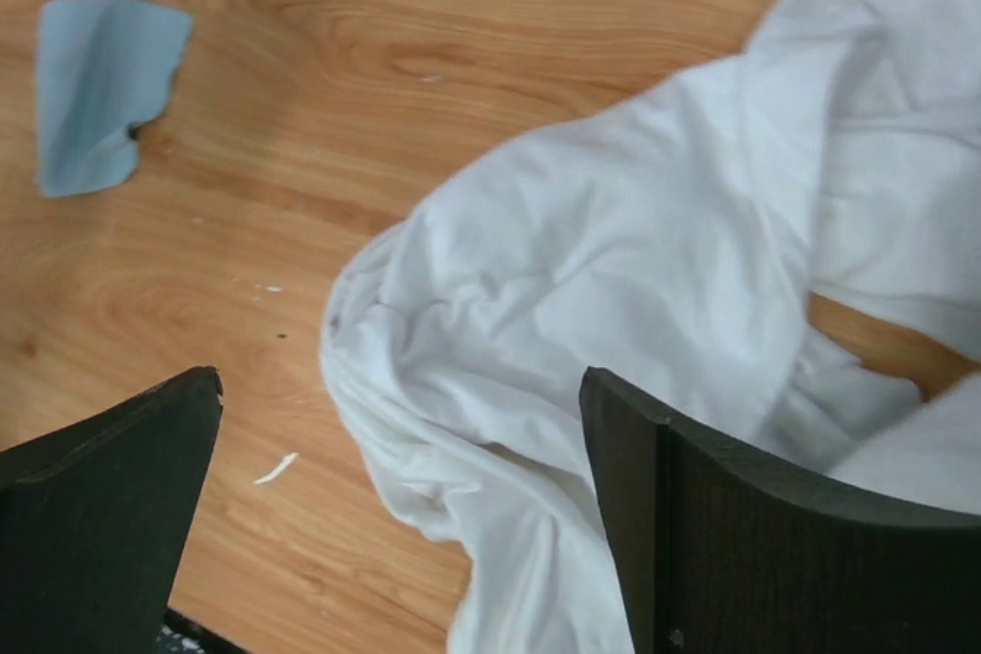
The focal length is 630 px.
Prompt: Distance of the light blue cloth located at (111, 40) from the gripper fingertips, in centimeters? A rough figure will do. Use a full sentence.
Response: The gap from the gripper tips to the light blue cloth located at (111, 40) is around 39 centimeters.

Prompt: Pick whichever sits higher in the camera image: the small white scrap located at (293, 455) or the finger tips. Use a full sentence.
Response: In the camera image, the finger tips appear higher than the small white scrap located at (293, 455).

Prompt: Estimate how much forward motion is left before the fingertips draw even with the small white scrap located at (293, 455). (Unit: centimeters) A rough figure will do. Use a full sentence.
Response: The forward distance from the fingertips along the tool axis to the small white scrap located at (293, 455) is 9 centimeters.

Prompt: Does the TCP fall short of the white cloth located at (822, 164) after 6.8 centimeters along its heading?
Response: yes

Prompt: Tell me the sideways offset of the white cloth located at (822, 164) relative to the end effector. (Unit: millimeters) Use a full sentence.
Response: Seen from the wrist camera, the white cloth located at (822, 164) is offset from the fingertips by 173 millimeters to the right.

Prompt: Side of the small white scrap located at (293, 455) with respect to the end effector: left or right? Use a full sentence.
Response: From the hand's current position, the small white scrap located at (293, 455) is to the left.

